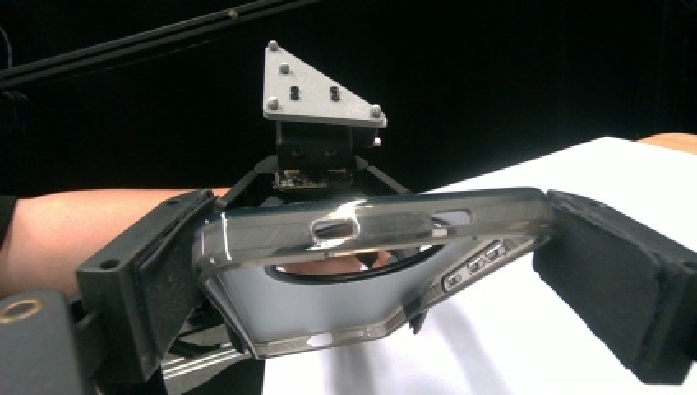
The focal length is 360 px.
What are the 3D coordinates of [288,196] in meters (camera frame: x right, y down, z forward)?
(-0.035, 0.000, 0.215)

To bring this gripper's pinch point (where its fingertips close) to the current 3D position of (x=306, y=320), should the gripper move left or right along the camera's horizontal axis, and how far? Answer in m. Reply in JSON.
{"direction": "left", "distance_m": 0.028}

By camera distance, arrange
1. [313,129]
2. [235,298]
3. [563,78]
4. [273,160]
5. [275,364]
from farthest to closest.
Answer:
[563,78] → [275,364] → [273,160] → [313,129] → [235,298]

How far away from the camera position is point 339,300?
0.144 meters

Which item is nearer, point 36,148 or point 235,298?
point 235,298

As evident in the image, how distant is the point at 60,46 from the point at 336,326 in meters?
1.129

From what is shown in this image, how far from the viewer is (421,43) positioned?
109.4 centimetres

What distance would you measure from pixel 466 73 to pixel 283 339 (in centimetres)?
115.5

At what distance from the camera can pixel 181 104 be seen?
1.004 metres

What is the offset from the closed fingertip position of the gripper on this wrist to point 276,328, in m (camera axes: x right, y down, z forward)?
(-0.041, 0.054, 0.053)

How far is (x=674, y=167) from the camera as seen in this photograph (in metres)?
0.396

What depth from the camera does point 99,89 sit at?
0.957 m

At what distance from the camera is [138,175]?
104.4cm

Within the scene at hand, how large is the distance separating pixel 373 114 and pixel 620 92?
4.895 ft

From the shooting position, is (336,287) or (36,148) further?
(36,148)

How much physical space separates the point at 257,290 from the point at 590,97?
150.9 cm

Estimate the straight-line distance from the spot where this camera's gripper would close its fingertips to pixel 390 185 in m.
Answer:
0.105

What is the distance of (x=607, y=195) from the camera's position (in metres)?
0.376

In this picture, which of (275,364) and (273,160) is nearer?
(273,160)

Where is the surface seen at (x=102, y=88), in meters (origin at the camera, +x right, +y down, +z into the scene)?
(-0.660, -0.295, 0.956)

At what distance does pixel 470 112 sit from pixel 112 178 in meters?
1.137

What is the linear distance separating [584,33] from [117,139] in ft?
4.961

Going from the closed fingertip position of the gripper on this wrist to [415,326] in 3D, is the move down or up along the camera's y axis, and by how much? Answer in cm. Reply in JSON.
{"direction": "down", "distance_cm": 5.6}

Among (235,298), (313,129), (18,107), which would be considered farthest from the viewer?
(18,107)

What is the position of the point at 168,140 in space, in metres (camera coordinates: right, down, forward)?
(-0.516, -0.164, 1.028)

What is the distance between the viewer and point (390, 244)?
82 mm

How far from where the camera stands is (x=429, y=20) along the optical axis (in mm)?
1080
